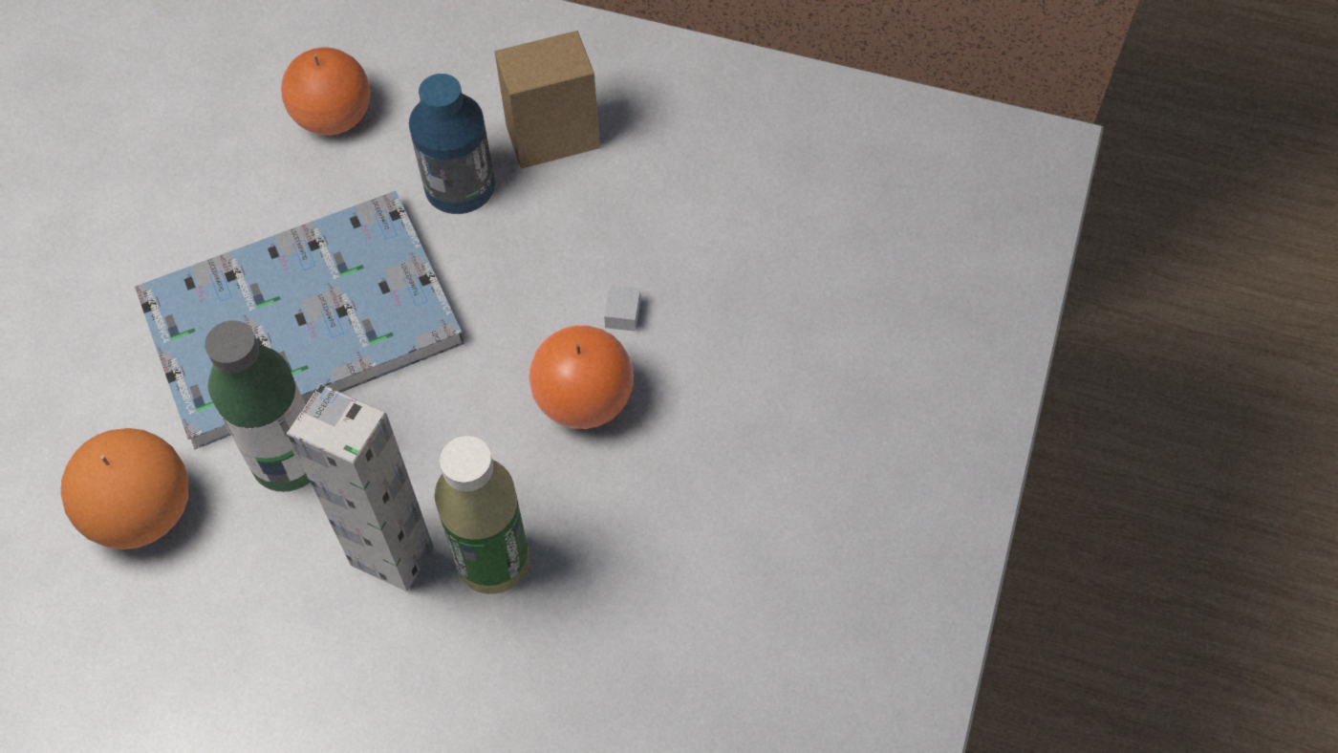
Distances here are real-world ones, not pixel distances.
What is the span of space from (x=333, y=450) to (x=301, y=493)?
0.216 metres

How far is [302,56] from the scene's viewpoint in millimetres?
1185

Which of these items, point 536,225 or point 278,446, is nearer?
point 278,446

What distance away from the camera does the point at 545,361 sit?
1050 millimetres

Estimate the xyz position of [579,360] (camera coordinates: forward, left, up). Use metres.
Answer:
(1.043, 0.060, 0.011)

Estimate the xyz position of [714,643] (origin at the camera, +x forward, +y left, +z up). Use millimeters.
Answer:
(1014, -30, -174)

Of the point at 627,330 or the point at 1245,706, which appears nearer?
the point at 627,330

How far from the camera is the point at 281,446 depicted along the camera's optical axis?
101.7 cm

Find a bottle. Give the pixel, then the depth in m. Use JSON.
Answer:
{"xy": [256, 403], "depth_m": 0.969}

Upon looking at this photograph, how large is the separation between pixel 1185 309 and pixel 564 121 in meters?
0.984

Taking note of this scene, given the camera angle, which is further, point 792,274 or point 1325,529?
point 1325,529

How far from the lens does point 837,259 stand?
1.161 meters

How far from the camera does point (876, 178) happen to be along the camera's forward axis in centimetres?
119.7

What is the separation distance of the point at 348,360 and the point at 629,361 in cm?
20.3

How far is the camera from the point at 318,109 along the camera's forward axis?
117.5 cm

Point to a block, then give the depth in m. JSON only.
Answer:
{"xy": [622, 308], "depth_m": 1.122}

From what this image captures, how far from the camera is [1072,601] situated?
5.502 ft

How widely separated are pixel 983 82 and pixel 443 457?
2.618 ft

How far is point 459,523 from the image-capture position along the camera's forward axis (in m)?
0.938
